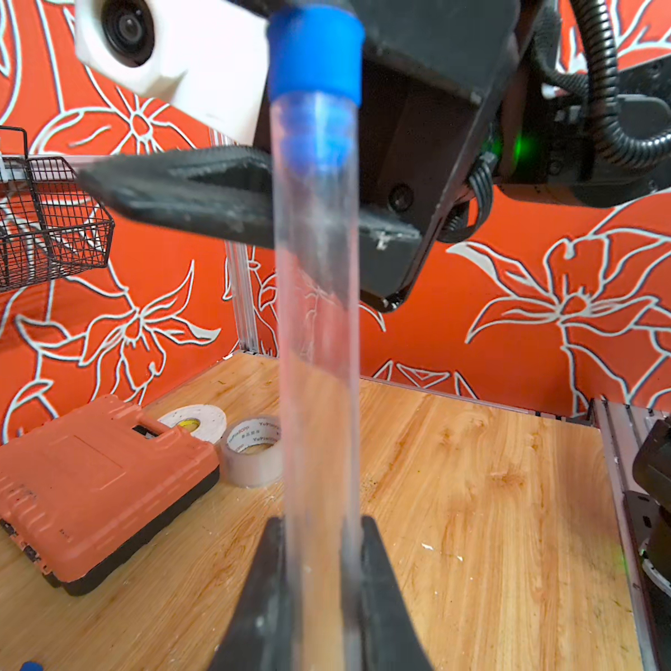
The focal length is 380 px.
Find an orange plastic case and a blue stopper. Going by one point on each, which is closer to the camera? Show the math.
Orange plastic case: pixel (95, 481), depth ≈ 44.0 cm
Blue stopper: pixel (315, 36), depth ≈ 6.1 cm
Comparison: 6.1 < 44.0
Closer: blue stopper
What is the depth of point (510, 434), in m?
0.565
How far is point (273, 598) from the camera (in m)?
0.061
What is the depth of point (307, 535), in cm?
6.8
